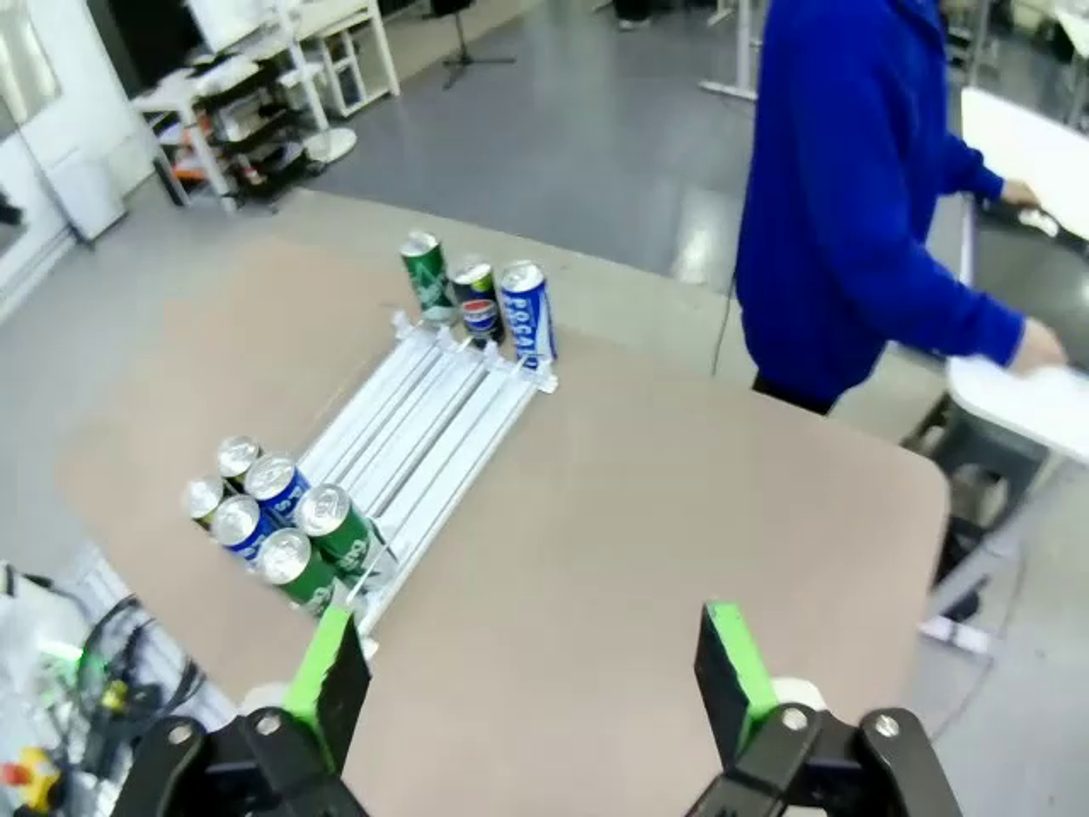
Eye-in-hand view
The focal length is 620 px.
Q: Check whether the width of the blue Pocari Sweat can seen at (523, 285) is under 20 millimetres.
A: no
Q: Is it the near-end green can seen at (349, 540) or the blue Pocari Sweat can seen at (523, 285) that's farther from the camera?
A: the blue Pocari Sweat can
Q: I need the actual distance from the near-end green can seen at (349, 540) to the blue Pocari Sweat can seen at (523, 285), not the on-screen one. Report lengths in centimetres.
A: around 32.4 centimetres
